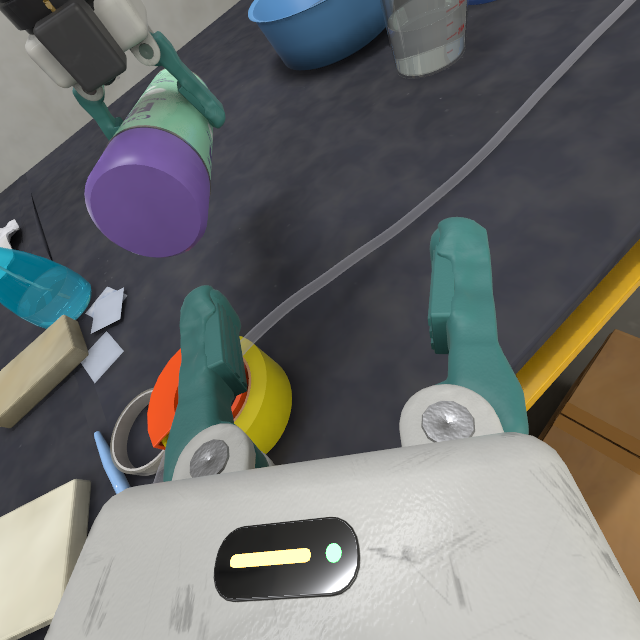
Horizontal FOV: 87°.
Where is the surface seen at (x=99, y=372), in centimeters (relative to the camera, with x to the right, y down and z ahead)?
(-27.6, 6.6, 42.1)

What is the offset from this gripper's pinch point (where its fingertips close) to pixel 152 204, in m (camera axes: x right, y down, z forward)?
(-0.095, -0.049, 0.065)

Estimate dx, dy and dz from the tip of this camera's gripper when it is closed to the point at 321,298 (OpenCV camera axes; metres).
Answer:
(0.000, -0.007, 0.233)

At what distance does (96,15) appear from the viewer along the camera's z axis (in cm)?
20.2

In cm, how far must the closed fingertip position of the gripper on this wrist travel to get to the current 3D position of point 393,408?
18.3

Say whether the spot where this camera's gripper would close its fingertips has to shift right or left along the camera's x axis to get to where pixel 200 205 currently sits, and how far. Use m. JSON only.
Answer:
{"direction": "left", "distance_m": 0.071}

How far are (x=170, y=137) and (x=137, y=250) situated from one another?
7.1cm

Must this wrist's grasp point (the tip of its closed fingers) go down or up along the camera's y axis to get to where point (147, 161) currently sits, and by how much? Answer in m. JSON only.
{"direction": "up", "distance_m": 0.067}

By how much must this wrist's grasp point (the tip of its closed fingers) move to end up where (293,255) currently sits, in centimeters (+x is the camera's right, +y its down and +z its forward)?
(-3.4, -6.2, 28.1)

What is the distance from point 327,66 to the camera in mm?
620

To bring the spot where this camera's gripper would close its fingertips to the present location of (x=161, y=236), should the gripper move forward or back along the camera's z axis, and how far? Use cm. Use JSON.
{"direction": "forward", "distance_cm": 7.9}

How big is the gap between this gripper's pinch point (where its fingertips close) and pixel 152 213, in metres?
0.127

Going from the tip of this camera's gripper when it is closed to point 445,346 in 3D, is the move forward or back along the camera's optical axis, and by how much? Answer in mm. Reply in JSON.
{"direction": "back", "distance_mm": 32}

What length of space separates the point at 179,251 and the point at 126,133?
2.83 inches

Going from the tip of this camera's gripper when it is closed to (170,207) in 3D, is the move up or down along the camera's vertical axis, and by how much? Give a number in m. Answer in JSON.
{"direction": "up", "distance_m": 0.048}

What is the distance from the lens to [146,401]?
365 millimetres

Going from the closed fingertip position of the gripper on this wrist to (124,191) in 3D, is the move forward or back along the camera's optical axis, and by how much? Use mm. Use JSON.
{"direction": "forward", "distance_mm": 58}

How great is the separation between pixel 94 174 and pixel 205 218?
0.188ft

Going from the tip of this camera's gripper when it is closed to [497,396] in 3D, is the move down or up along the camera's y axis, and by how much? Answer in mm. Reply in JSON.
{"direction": "down", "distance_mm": 30}

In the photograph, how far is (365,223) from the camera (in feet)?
1.268
